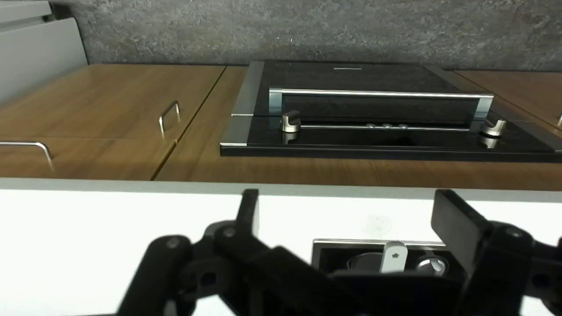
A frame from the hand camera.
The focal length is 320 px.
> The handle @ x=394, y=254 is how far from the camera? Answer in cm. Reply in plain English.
The handle @ x=394, y=254 appears at a camera distance of 35 cm.
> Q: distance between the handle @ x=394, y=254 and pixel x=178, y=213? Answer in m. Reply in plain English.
The vector from the handle @ x=394, y=254 to pixel x=178, y=213 has a length of 0.27 m.
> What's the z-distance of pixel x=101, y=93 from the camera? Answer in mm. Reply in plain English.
Pixel x=101, y=93 sits 892 mm from the camera.
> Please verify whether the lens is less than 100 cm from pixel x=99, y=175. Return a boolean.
True
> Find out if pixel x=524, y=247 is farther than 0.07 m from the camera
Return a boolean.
True
